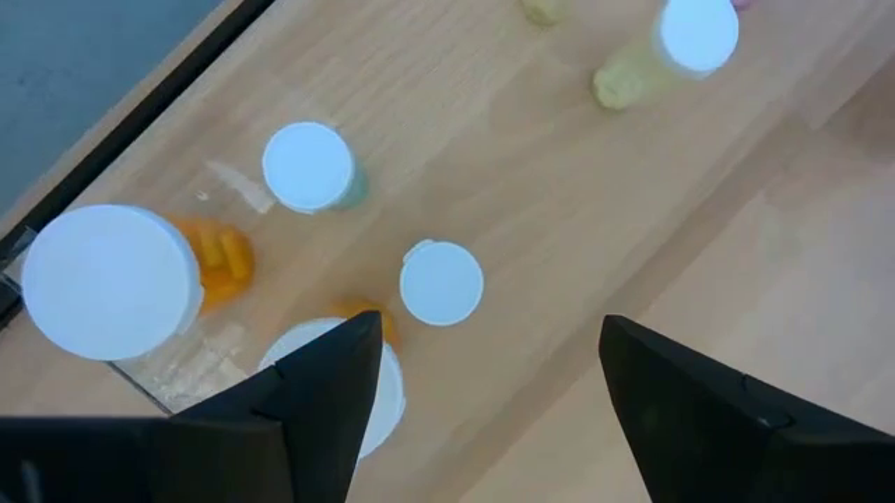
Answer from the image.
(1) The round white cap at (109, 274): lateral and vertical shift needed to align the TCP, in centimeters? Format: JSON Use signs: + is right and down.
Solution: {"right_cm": -10.6, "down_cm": -0.7}
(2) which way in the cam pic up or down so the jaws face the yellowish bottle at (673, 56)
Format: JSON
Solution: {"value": "up"}
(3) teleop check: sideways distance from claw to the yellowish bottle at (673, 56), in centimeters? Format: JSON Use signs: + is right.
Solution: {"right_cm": 6.1}
